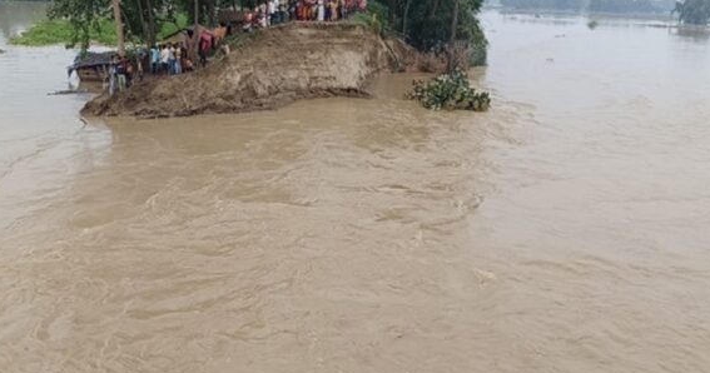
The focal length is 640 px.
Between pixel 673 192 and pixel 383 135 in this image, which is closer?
pixel 673 192

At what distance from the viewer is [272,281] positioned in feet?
30.6

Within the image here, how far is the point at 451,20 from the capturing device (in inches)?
1555

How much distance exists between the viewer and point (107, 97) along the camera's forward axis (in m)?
21.6

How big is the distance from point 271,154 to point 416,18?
24782 mm

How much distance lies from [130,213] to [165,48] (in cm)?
1216

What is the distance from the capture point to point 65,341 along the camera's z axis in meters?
7.47

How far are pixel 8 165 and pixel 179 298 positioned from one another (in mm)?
8642

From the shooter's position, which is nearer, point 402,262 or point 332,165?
point 402,262

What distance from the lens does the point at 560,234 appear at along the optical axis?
11.9 m

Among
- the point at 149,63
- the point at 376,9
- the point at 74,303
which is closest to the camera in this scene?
the point at 74,303

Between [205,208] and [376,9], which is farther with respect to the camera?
[376,9]

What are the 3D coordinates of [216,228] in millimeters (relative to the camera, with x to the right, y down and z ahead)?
(-2469, 743, 11312)

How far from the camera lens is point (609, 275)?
10.2 metres

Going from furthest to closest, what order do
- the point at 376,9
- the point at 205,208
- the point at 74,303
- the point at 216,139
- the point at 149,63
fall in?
the point at 376,9, the point at 149,63, the point at 216,139, the point at 205,208, the point at 74,303

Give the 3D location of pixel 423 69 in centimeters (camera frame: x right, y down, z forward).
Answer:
(371, -633, 3472)

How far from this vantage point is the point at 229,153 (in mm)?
16680

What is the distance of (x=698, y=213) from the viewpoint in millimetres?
13591

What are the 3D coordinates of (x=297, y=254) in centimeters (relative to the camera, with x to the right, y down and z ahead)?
(-93, 109, 1033)

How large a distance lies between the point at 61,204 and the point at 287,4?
1782 cm

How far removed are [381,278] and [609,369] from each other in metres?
3.32

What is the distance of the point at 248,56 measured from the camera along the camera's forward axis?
23.2 m

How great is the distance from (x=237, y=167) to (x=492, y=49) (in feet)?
154
